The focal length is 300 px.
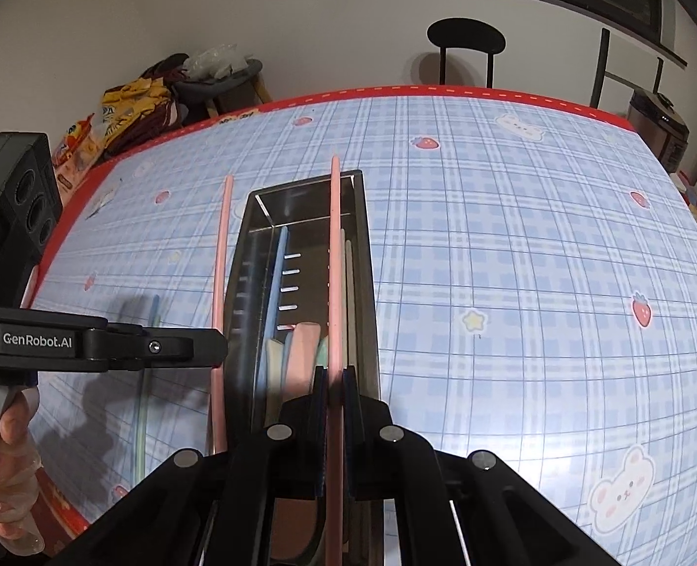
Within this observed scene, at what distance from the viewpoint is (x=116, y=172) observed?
0.491 metres

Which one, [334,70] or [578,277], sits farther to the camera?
[334,70]

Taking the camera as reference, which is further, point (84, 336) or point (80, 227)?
point (80, 227)

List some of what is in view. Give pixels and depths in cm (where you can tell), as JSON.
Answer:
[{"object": "rice cooker", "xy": [658, 132]}, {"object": "black chair", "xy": [465, 43]}, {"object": "steel utensil tray", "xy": [363, 284], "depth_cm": 17.3}]

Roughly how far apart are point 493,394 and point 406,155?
24.3 centimetres

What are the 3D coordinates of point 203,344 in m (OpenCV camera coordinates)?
(-0.069, 0.029, 0.130)

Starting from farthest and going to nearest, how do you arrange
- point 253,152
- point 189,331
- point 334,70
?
point 334,70, point 253,152, point 189,331

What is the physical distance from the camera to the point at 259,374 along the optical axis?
187 millimetres

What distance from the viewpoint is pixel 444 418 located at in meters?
0.162

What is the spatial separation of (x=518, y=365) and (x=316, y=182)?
0.659 ft

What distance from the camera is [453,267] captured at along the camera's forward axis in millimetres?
215

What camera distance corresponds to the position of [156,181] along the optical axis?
39.3 cm

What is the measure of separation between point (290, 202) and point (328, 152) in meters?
0.113

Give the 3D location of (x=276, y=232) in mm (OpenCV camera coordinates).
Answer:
(-64, -46, 263)

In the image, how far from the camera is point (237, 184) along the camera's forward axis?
1.066 ft

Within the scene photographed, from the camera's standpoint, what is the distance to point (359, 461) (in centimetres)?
6.9

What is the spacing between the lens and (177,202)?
33.9 cm
